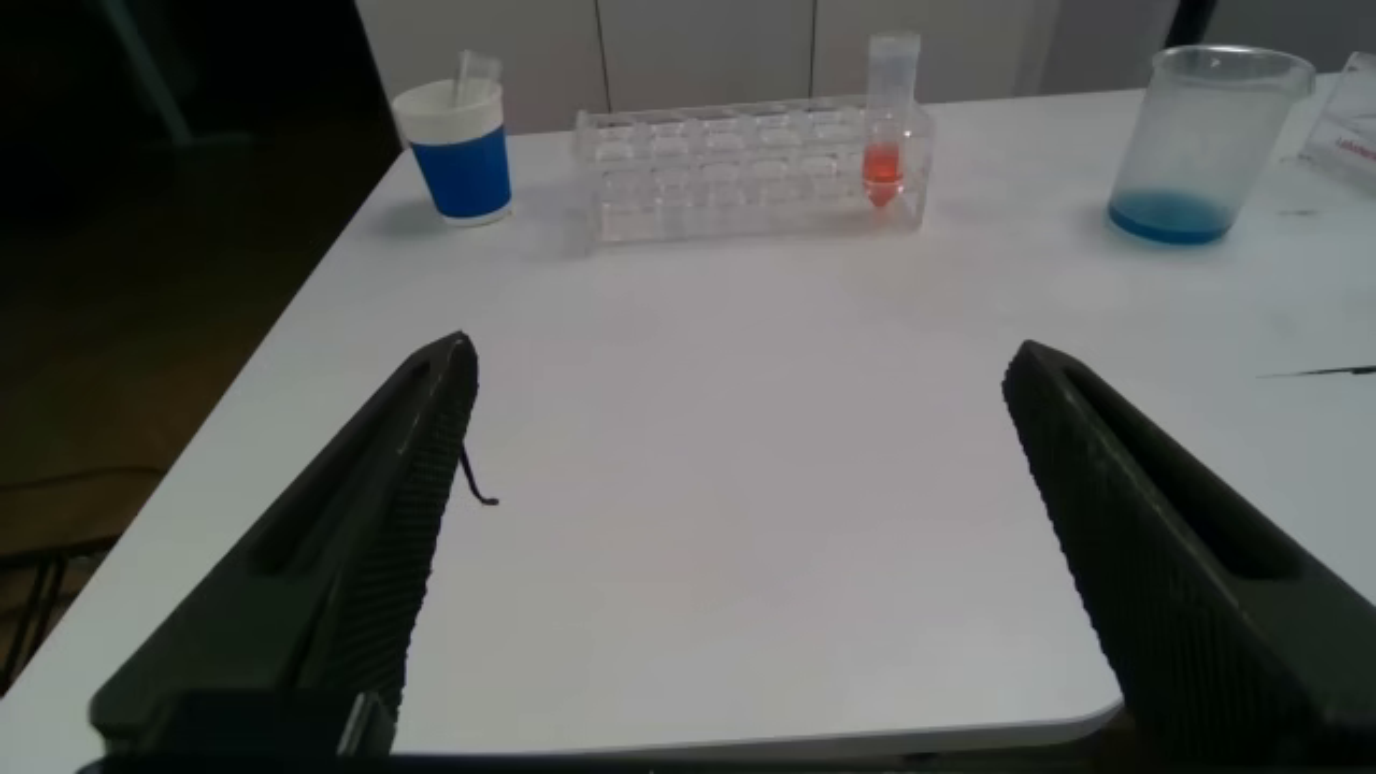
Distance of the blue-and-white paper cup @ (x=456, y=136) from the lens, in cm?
Close to 49 cm.
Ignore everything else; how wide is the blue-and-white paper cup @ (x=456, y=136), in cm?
I'd say 6 cm.
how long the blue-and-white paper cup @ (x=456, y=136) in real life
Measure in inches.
4 in.
